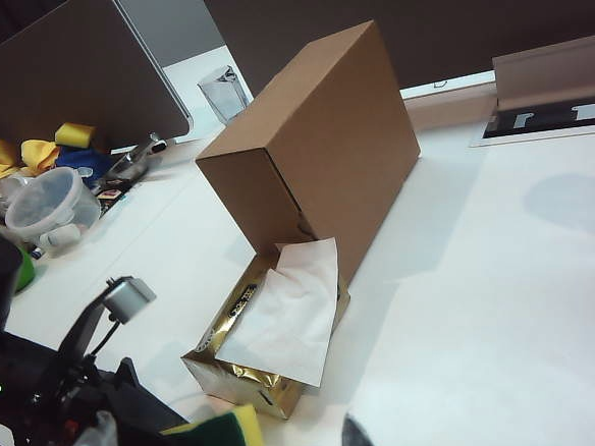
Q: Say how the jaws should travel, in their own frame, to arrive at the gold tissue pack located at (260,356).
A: Left by 7 mm, then down by 190 mm, then forward by 206 mm.
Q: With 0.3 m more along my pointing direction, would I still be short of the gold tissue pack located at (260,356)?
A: No.
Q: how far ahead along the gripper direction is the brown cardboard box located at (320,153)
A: Approx. 338 mm.
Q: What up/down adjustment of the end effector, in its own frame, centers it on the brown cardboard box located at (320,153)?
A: Down by 68 mm.
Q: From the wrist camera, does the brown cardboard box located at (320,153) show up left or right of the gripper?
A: Right.
